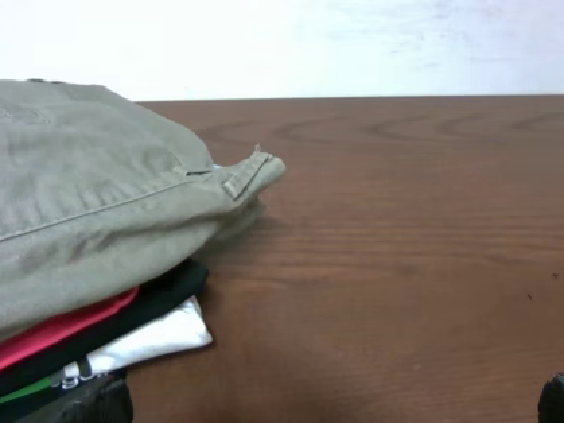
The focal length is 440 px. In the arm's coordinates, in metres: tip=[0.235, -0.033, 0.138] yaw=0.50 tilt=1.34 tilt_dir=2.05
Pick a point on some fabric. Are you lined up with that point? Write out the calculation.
Fabric: at (67, 193)
Spot straight below the gripper: below the image
Offset right in the image ≈ -0.115 m
Offset up in the image ≈ 0.107 m
Image right, in the arm's axes = (cos(yaw), sin(yaw)) = (cos(0.50), sin(0.50)) = (0.878, 0.479)
Image up, in the arm's axes = (-sin(yaw), cos(yaw)) = (-0.479, 0.878)
Move = offset right · image right + offset up · image up = -0.115 · (0.878, 0.479) + 0.107 · (-0.479, 0.878) = (-0.152, 0.039) m
Target = tip + move = (0.235, -0.033) + (-0.152, 0.039) = (0.083, 0.006) m
Length of the move = √((-0.152)² + 0.039²) = 0.157 m
Lined up (within 0.02 m)? 0.157 ≥ 0.02, so no
